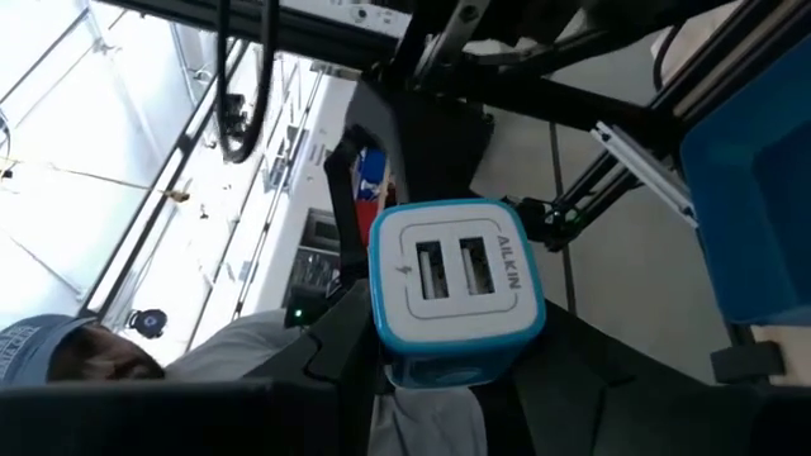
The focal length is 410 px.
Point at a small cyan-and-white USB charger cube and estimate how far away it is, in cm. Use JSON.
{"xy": [458, 293], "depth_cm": 8.0}
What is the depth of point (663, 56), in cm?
53.2
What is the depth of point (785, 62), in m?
0.308
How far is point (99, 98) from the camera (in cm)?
266.5
